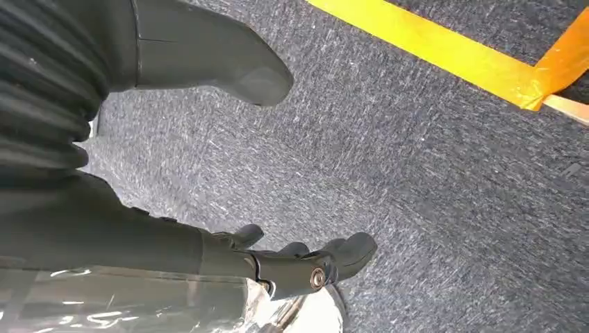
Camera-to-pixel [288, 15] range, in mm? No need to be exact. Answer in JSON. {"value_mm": 663}
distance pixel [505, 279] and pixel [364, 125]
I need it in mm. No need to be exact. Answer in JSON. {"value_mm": 434}
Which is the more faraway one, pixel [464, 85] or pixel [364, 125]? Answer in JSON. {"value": "pixel [364, 125]"}
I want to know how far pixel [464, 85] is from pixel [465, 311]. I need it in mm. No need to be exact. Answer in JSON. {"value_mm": 506}
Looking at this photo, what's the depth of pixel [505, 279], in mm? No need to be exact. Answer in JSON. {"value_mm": 617}
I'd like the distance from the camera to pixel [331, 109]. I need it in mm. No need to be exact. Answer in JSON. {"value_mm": 688}
